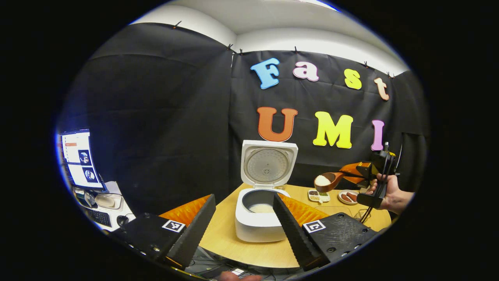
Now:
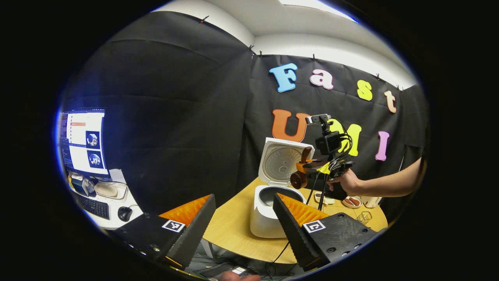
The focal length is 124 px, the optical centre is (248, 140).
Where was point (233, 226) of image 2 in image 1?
[220, 231]
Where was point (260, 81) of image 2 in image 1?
[242, 80]
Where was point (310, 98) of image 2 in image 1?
[295, 92]
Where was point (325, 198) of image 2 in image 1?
[319, 195]
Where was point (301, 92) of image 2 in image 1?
[285, 87]
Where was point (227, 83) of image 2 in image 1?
[207, 86]
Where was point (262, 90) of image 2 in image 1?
[245, 89]
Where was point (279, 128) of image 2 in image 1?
[265, 126]
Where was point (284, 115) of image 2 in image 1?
[269, 112]
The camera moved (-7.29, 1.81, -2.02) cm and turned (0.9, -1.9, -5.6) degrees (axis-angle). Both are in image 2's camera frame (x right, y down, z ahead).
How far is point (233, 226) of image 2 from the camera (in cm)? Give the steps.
Match in image 1: (220, 231)
Lens distortion: too large to triangulate
Depth ≈ 35.0 cm
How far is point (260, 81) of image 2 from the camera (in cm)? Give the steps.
Match in image 1: (242, 80)
Lens distortion: too large to triangulate
Depth ≈ 99.7 cm
